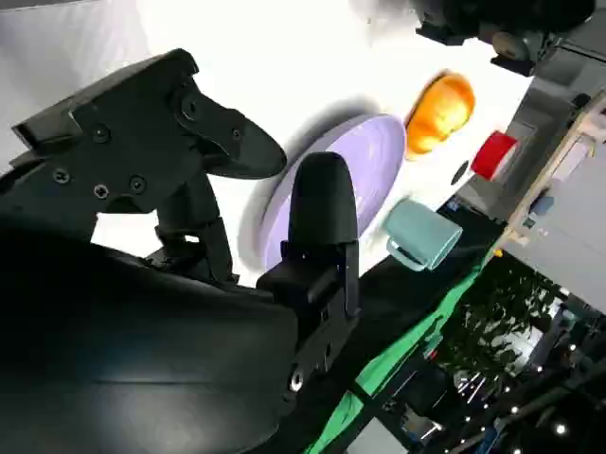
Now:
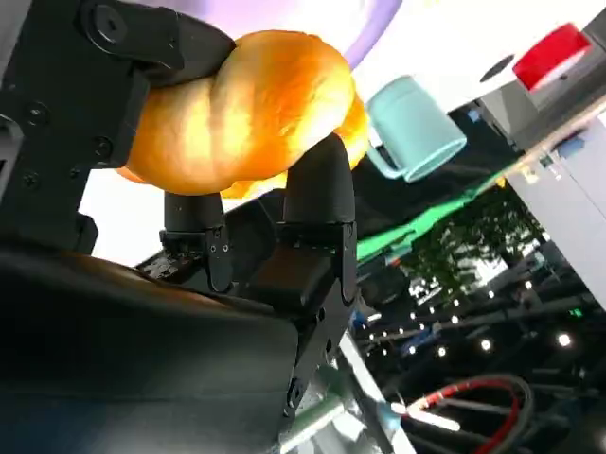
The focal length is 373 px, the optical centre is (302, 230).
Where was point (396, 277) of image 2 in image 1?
[437, 375]
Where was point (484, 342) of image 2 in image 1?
[558, 428]
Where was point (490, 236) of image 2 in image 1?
[511, 307]
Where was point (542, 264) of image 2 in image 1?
[574, 321]
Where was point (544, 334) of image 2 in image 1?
out of view
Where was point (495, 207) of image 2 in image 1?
[503, 277]
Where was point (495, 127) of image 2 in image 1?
[474, 209]
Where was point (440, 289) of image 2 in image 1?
[485, 379]
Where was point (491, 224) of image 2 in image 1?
[506, 294]
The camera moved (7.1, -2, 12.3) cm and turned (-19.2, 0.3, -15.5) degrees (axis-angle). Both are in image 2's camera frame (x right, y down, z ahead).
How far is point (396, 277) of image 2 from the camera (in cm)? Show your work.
In image 1: (437, 375)
Lens distortion: small
Without the rotation = (437, 375) rotated by (19.2, -0.3, 15.5) degrees = (400, 272)
Parallax in y = 272 − 277 = -5 px, too small to triangulate
Depth by eye ≈ 364.6 cm
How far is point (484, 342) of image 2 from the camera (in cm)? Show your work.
In image 1: (558, 428)
Lens distortion: small
Without the rotation = (558, 428) rotated by (19.2, -0.3, 15.5) degrees = (484, 339)
Parallax in y = 339 − 342 = -3 px, too small to triangulate
Depth by eye ≈ 477.9 cm
